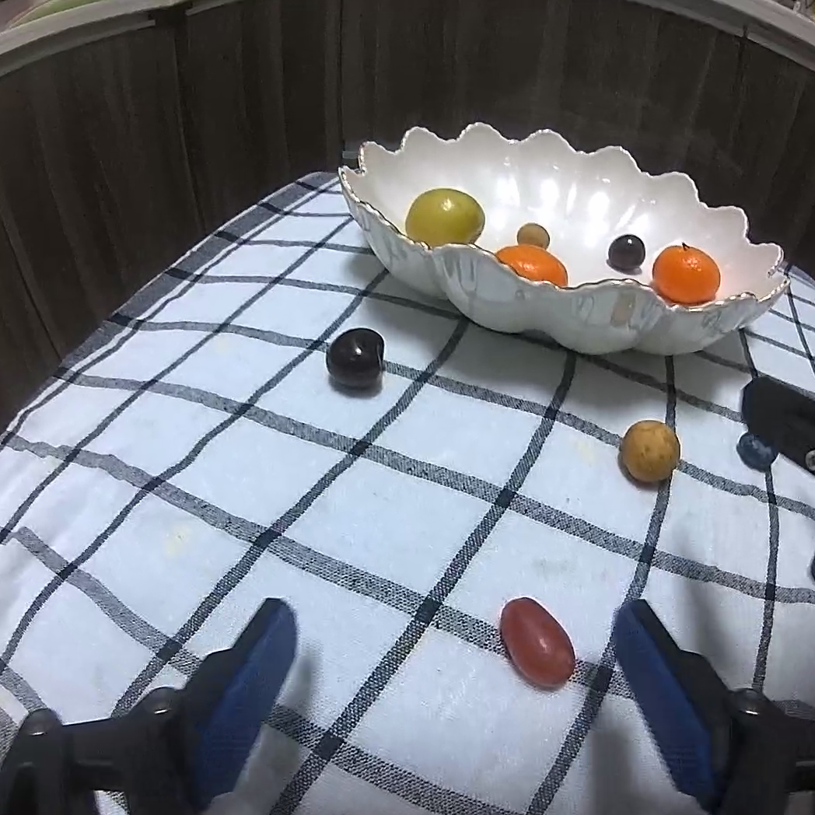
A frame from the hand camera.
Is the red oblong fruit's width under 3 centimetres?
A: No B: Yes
B
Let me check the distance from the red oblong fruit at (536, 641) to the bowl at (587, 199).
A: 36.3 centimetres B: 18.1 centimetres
A
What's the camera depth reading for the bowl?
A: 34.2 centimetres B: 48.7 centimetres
A
